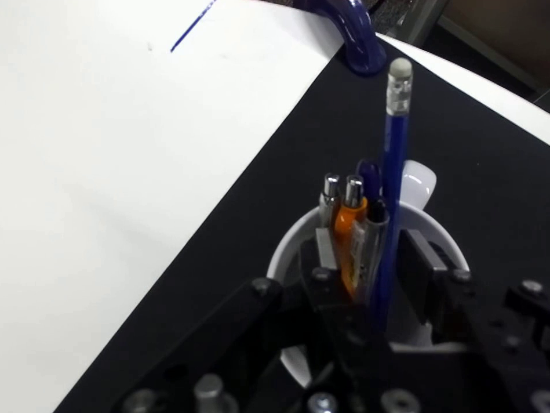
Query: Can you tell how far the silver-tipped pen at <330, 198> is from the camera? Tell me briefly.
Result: 6 inches from the camera.
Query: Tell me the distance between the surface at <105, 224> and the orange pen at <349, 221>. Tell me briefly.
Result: ~7 inches
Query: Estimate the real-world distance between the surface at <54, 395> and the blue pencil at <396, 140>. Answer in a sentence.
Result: It comes to 10 inches.
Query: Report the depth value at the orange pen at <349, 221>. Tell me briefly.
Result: 6 inches, roughly.
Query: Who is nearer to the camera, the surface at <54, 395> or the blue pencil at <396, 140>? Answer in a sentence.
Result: That would be the blue pencil at <396, 140>.
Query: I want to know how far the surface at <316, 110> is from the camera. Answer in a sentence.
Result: That's 11 inches.
